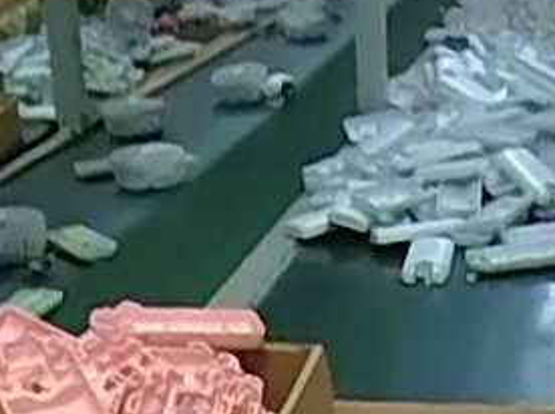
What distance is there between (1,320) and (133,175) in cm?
93.1

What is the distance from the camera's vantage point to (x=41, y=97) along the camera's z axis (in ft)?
7.180

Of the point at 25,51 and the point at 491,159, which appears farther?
the point at 25,51

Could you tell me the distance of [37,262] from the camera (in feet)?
4.336

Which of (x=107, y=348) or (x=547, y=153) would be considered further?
(x=547, y=153)

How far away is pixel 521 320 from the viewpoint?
44.11 inches

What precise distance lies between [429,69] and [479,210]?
70.9cm

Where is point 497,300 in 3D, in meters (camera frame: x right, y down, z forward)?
(0.204, 0.087, 1.158)

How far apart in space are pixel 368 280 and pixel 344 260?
6.4 centimetres

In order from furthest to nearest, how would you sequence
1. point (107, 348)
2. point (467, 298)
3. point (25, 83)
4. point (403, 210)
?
1. point (25, 83)
2. point (403, 210)
3. point (467, 298)
4. point (107, 348)

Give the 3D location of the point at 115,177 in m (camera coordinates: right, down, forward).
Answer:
(-0.213, -0.038, 1.664)

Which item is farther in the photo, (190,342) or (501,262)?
(501,262)

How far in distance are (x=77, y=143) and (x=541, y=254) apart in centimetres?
96.3

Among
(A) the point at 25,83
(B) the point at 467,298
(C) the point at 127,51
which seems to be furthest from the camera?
(C) the point at 127,51

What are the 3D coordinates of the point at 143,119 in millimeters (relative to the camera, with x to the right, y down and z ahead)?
(-217, -141, 2060)

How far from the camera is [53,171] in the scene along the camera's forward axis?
1.754m

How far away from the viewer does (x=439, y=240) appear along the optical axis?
1264mm

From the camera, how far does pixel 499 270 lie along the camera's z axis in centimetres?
122.0

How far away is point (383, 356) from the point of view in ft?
3.745

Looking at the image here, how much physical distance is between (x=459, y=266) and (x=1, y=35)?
67.34 inches

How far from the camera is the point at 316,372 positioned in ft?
2.345

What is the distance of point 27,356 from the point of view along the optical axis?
0.658m

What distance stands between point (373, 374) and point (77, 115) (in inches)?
39.29
